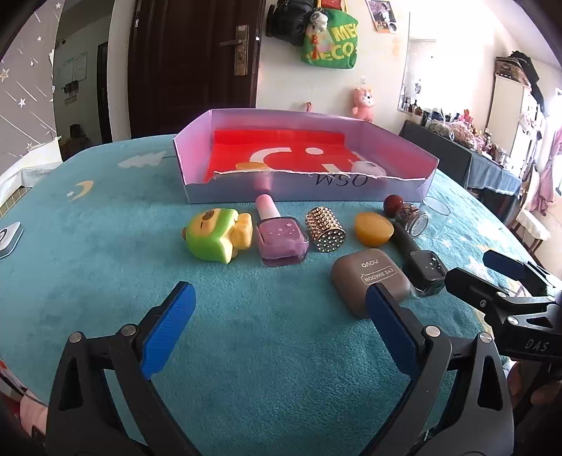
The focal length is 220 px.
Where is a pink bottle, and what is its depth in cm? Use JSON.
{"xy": [278, 235], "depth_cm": 15.6}
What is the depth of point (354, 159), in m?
0.36
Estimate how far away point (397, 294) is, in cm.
12.1
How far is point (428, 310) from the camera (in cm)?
12.5
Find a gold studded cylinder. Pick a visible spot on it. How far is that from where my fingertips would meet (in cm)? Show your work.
Where the fingertips would meet: at (278, 280), depth ≈ 13.1 cm
Gold studded cylinder: at (325, 230), depth ≈ 16.3 cm
Forward = object depth - fingertip depth = 16.3 - 13.1 = 3.2 cm
Right of the fingertips ≈ 3.6 cm
Down from the fingertips ≈ -3.0 cm
Total distance = sqrt(forward^2 + right^2 + down^2) = sqrt(3.2^2 + 3.6^2 + (-3.0)^2) = 5.7 cm
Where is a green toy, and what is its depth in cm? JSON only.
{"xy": [214, 233], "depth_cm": 13.6}
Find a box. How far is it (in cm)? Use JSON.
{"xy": [309, 191], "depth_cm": 21.9}
